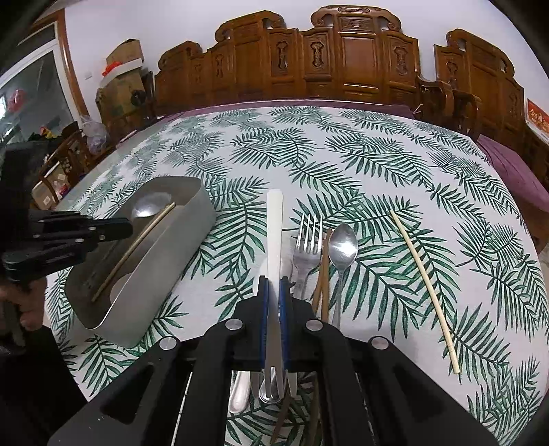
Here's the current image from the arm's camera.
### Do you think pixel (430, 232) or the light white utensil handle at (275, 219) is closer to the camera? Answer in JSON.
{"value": "light white utensil handle at (275, 219)"}

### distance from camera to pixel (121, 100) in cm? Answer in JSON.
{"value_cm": 125.8}

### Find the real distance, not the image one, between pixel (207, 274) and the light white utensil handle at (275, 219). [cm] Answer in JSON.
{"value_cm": 10.6}

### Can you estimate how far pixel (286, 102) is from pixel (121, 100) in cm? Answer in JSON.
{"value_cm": 152.9}

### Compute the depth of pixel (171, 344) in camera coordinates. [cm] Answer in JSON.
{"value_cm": 6.5}

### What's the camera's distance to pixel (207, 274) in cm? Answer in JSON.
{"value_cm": 20.8}

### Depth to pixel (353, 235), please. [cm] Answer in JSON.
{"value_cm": 19.5}

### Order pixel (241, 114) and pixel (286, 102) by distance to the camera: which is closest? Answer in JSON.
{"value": "pixel (241, 114)"}

